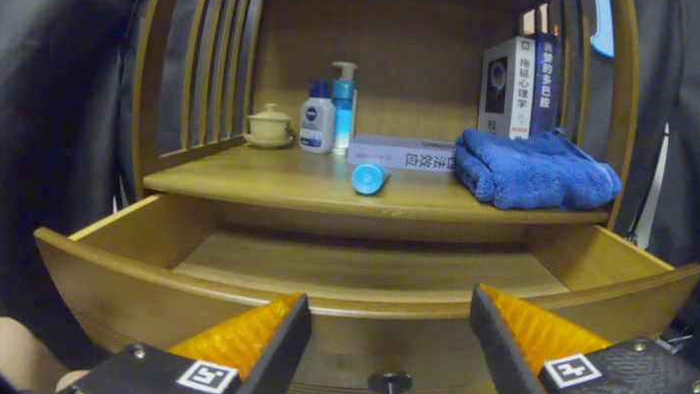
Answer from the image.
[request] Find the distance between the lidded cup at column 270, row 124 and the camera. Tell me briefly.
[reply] Close to 21.5 inches.
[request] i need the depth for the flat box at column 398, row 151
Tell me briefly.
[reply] I'd say 18.9 inches.
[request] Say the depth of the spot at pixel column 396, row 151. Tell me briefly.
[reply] About 18.9 inches from the camera.
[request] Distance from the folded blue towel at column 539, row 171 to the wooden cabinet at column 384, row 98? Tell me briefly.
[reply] Close to 15.8 inches.
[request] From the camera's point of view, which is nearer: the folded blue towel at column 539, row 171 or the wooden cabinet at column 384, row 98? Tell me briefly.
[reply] Looks like the folded blue towel.
